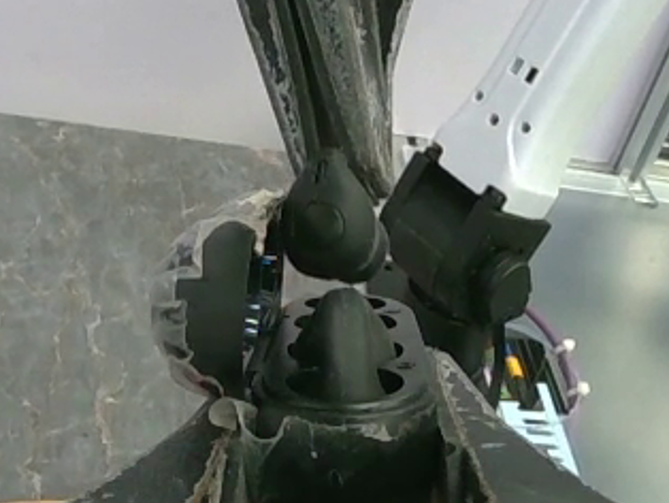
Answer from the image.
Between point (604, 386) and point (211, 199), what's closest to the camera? Point (604, 386).
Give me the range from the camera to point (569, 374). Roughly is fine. 22 inches.
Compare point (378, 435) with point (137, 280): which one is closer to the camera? Point (378, 435).
